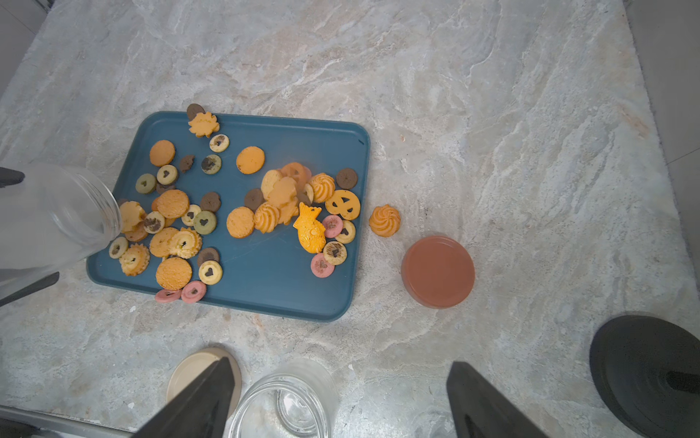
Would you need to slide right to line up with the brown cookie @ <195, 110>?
No.
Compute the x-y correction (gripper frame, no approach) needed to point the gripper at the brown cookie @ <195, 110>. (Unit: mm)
The in-plane displacement from the gripper axis to the brown cookie @ <195, 110> amounts to 235 millimeters to the left and 75 millimeters up.
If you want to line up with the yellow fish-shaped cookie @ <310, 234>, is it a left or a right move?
From what I can see, left.
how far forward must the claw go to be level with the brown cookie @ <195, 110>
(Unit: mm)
About 370 millimeters along the axis.
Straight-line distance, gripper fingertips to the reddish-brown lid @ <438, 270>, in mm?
approx 234 millimeters
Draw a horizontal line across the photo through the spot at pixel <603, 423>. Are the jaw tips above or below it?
The jaw tips appear above the spot at pixel <603, 423> in the photo.
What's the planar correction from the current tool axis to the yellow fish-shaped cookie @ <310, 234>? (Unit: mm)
Go 39 millimeters to the left and 53 millimeters down.
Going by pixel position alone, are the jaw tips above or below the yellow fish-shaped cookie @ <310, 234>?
In the 2D image, the jaw tips are below the yellow fish-shaped cookie @ <310, 234>.
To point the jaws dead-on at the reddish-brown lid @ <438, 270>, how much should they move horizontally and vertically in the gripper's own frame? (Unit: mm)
The alignment correction needed for the reddish-brown lid @ <438, 270> in the tool frame is 118 millimeters to the right and 83 millimeters down.
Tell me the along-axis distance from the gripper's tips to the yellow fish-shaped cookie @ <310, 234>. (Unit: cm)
The yellow fish-shaped cookie @ <310, 234>: 21.4 centimeters.
